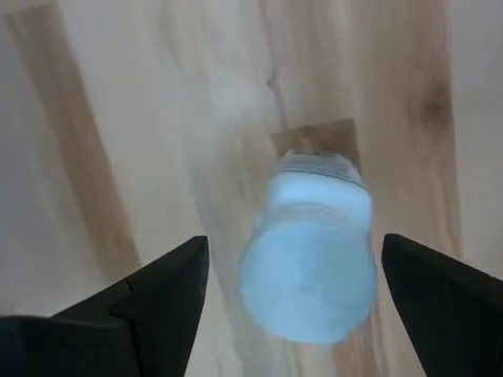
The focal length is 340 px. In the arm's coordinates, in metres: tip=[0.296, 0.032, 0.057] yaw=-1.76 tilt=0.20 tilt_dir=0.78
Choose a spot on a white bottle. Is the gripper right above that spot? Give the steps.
White bottle: at (308, 273)
Spot straight below the gripper: (295, 251)
Gap right in the picture ≈ 0.005 m
Gap up in the picture ≈ 0.001 m
Picture right, in the arm's axes = (cos(yaw), sin(yaw)) = (cos(-1.76), sin(-1.76)) = (-0.188, -0.982)
Picture up, in the arm's axes = (-sin(yaw), cos(yaw)) = (0.982, -0.188)
Move = gap right * picture right + gap up * picture up = 0.005 * (-0.188, -0.982) + 0.001 * (0.982, -0.188) = (0.000, -0.005) m
Goal = tip + move = (0.296, 0.032) + (0.000, -0.005) = (0.296, 0.027) m
Length of the move = sqrt(0.000^2 + (-0.005)^2) = 0.005 m
Lined up (within 0.02 m)? 0.005 < 0.02, so yes
